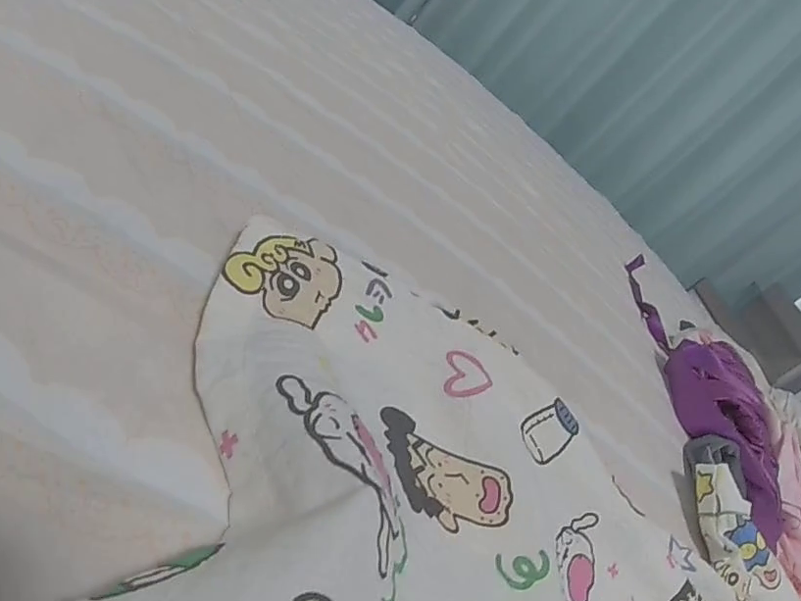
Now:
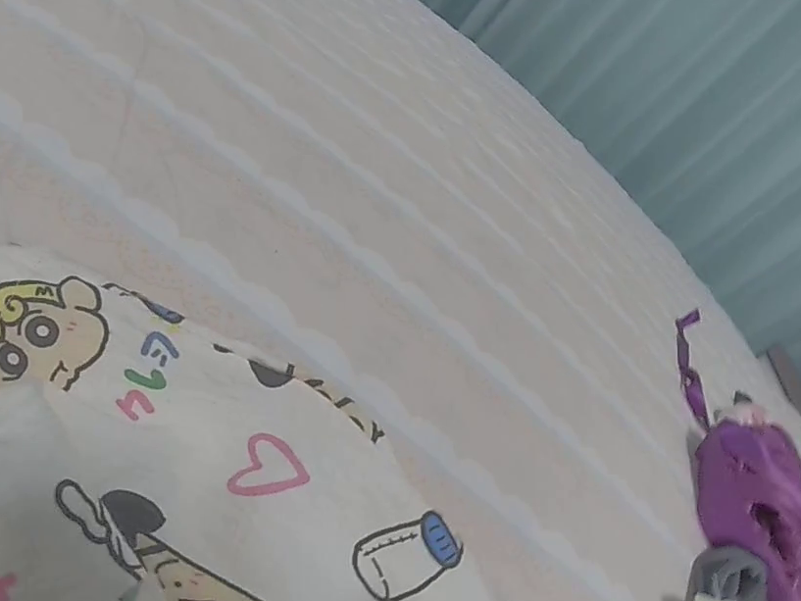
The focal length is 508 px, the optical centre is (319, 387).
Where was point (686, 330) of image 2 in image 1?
[635, 273]
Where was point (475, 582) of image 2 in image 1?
[588, 445]
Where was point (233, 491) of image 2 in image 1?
[450, 393]
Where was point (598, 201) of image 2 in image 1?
[546, 169]
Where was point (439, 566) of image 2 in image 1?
[569, 434]
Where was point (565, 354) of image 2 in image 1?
[565, 299]
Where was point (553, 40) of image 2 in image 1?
[479, 22]
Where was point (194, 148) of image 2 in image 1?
[299, 152]
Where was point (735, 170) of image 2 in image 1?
[653, 126]
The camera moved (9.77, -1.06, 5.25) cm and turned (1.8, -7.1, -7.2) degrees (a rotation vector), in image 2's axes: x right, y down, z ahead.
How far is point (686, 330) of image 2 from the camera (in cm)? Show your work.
In image 1: (635, 273)
Lens distortion: too large to triangulate
Depth by eye ≈ 56.8 cm
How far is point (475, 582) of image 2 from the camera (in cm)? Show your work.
In image 1: (588, 445)
Lens distortion: too large to triangulate
Depth by eye ≈ 14.7 cm
